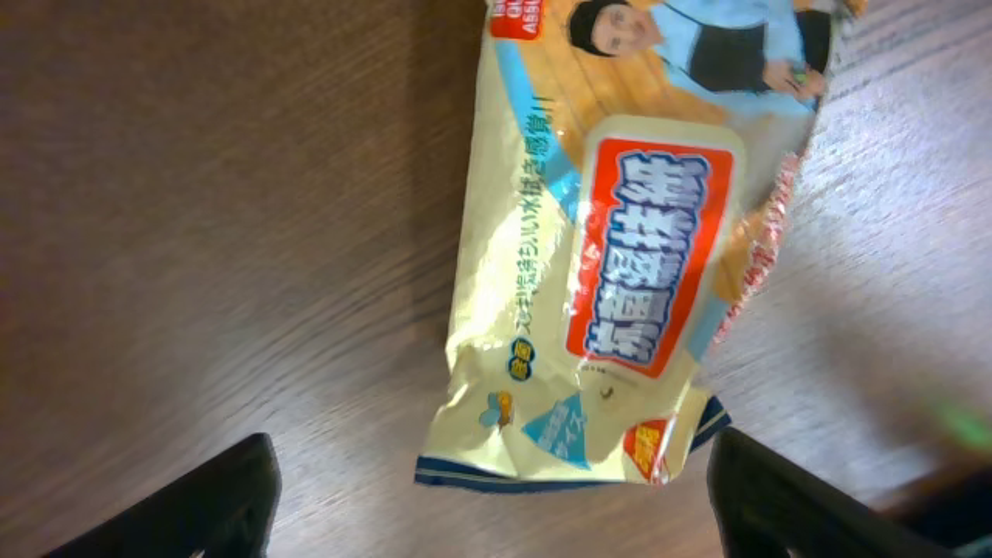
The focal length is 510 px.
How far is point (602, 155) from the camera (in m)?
0.160
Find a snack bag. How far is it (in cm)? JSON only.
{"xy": [648, 99], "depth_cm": 15.7}
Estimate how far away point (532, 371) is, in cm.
21.2
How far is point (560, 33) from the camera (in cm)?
15.3
